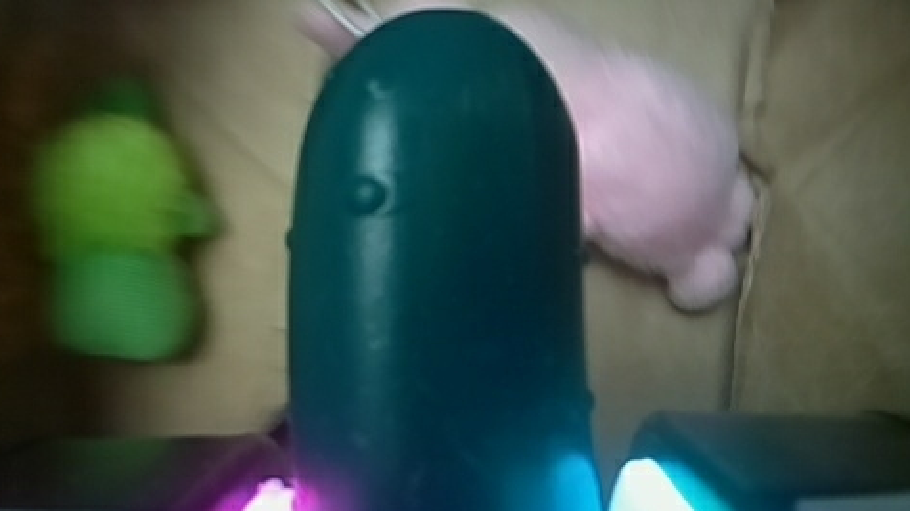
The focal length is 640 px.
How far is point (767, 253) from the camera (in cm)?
15.4
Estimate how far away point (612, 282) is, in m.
0.161
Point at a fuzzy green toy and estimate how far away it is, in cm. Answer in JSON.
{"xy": [113, 198], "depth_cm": 15.4}
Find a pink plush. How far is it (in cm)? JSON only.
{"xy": [667, 201], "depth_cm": 12.6}
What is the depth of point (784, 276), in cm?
15.4
